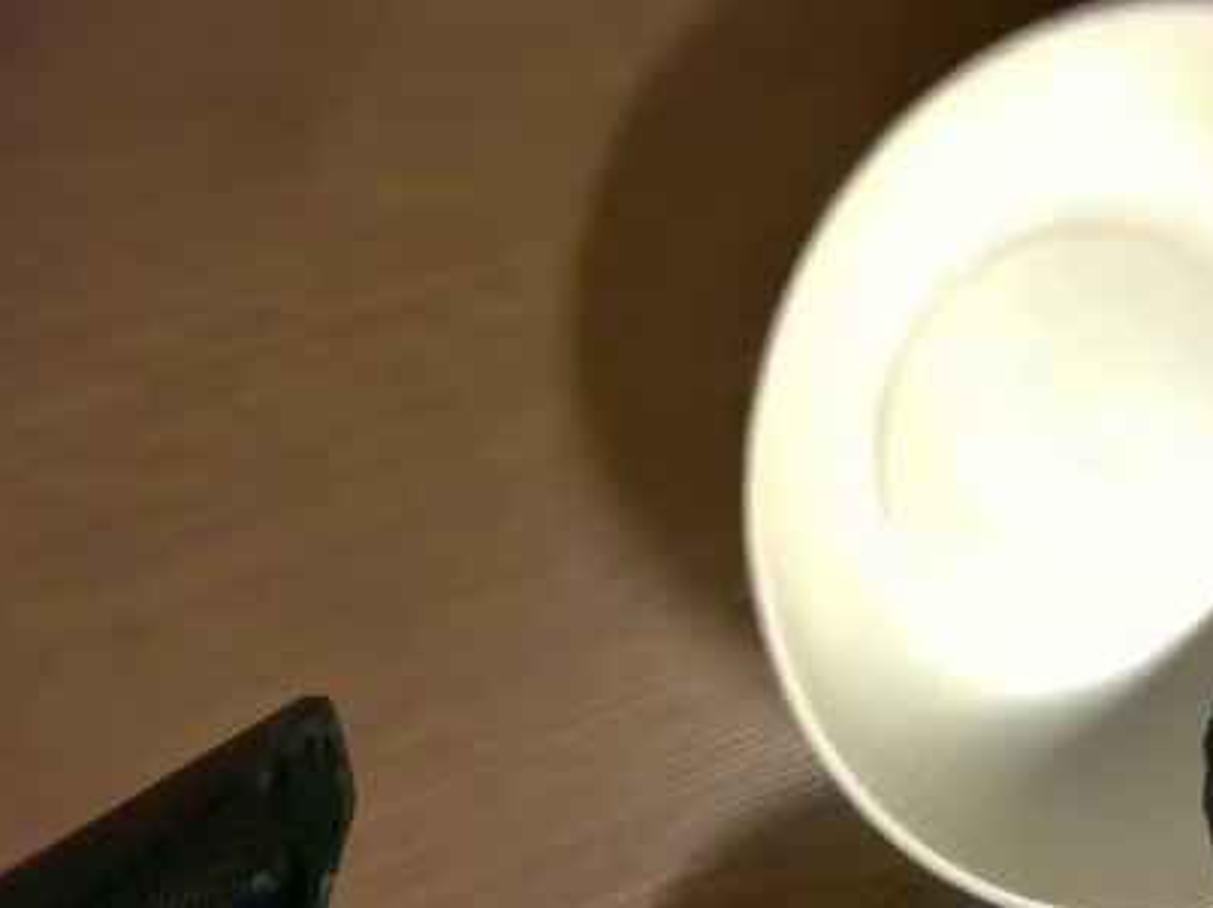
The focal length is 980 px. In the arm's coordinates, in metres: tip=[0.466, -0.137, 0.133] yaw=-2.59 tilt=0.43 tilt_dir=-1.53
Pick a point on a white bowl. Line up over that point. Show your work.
White bowl: pixel (1160, 487)
Going straight down, the gripper lands at: (628, 511)
Gap right in the image ≈ 0.140 m
Gap up in the image ≈ 0.002 m
Image right, in the arm's axes = (cos(yaw), sin(yaw)) = (cos(-2.59), sin(-2.59)) = (-0.852, -0.524)
Image up, in the arm's axes = (-sin(yaw), cos(yaw)) = (0.524, -0.852)
Move = gap right × image right + gap up × image up = 0.140 × (-0.852, -0.524) + 0.002 × (0.524, -0.852) = (-0.118, -0.075) m
New position = tip + move = (0.466, -0.137) + (-0.118, -0.075) = (0.348, -0.212) m
Length of the move = √((-0.118)² + (-0.075)²) = 0.140 m
Lined up before moving (within 0.02 m)? 0.140 ≥ 0.02, so no
